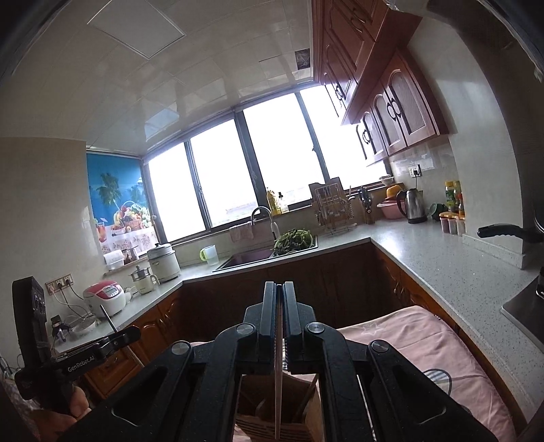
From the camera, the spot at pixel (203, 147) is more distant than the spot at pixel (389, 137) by one hundred six centimetres.
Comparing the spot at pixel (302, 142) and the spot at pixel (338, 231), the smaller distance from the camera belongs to the spot at pixel (338, 231).
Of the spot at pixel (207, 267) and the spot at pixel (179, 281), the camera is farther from the spot at pixel (207, 267).
